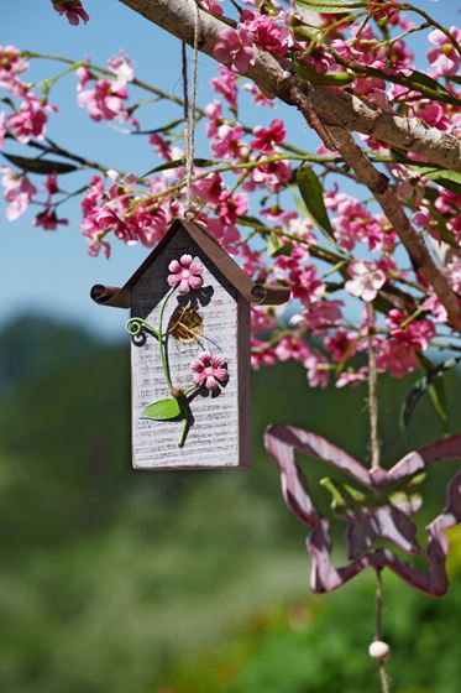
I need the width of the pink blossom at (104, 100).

0.04 m

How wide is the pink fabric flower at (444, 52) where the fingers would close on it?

0.03 m

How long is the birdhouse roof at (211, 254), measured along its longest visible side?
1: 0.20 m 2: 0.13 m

2

